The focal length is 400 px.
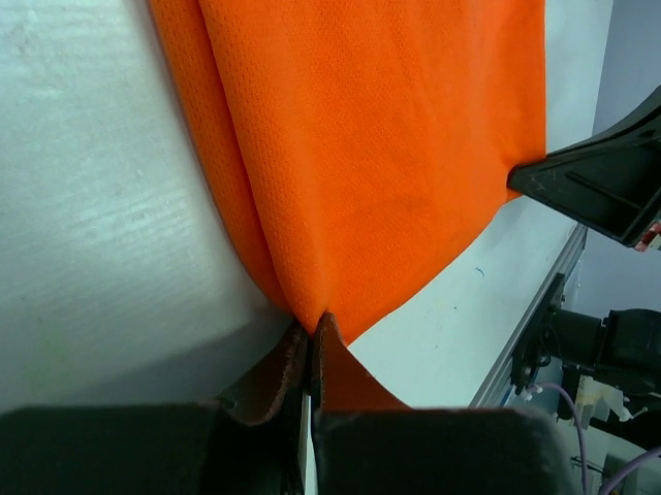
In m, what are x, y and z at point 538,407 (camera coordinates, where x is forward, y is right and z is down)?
(0.668, 0.337, 0.263)

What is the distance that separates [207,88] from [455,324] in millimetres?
239

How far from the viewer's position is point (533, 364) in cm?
48.5

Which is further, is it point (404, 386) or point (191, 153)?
point (404, 386)

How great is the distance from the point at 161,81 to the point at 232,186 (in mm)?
31

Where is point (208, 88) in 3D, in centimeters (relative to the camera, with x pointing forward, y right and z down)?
(10.0, -3.2, -4.1)

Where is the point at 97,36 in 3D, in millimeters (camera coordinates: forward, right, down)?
(82, -50, -44)

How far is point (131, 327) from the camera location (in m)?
0.10

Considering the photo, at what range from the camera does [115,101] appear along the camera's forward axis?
0.09 metres

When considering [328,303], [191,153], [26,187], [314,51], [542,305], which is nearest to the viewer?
[26,187]

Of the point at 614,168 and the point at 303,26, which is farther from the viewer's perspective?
the point at 614,168

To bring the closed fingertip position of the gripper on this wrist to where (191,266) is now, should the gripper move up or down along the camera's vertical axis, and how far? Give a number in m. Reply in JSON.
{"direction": "up", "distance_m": 0.020}

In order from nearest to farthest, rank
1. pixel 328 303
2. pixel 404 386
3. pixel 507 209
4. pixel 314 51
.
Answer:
pixel 314 51, pixel 328 303, pixel 404 386, pixel 507 209

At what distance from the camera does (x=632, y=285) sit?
0.70 meters

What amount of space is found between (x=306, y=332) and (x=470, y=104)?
0.502 feet

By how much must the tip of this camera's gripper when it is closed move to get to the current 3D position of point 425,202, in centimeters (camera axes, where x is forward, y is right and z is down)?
(4.0, 4.9, -4.7)

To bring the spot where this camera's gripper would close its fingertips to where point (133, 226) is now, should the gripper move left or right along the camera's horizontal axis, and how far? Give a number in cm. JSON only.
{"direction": "left", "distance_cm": 4.1}

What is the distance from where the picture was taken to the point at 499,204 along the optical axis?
0.866ft

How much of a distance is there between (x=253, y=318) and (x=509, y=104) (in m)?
0.20

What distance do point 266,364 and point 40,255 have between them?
0.05m

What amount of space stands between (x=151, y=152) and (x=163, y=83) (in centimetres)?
1.7

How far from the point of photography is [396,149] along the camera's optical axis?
16.5 cm

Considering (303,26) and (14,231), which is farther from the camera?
(303,26)

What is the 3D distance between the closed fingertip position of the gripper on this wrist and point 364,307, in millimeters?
27

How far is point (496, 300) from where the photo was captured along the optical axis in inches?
14.11

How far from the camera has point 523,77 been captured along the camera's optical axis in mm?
240

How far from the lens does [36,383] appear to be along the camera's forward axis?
8.6 cm
